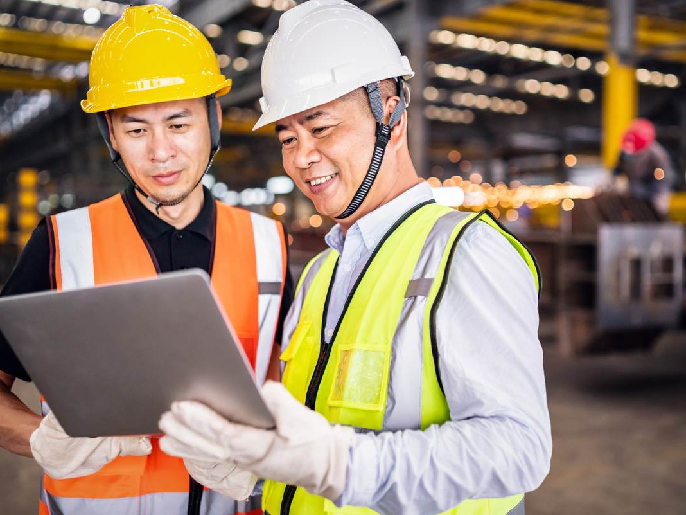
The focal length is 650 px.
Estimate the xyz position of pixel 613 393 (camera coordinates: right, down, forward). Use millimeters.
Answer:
(2700, 1352, 6475)

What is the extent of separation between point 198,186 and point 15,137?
33664 mm

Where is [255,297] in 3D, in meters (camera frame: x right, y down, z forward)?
(-0.26, 0.12, 1.90)

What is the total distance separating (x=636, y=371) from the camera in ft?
23.9

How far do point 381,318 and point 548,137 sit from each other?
2992cm

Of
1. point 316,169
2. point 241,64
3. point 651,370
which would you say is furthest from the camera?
point 241,64

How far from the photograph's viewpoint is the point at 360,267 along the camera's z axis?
5.18 ft

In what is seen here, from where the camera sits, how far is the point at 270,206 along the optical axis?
44.0 feet

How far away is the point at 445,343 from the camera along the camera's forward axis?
1244 millimetres

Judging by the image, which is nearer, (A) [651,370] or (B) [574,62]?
(A) [651,370]

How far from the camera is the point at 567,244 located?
6372mm

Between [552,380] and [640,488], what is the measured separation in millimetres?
2731

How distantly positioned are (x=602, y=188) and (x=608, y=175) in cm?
108

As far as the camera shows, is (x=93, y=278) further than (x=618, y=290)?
No

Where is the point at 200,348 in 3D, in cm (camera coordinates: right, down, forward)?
(-23, 15, 104)

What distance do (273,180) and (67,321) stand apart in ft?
108

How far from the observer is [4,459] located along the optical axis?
5.04m

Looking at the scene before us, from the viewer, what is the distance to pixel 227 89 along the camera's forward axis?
201 centimetres

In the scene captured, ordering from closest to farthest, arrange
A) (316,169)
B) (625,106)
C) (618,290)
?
(316,169), (618,290), (625,106)

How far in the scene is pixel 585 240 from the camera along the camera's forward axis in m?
6.24

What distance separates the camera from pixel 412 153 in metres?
12.5

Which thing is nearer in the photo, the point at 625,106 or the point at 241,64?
the point at 625,106

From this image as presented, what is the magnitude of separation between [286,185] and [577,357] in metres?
27.2
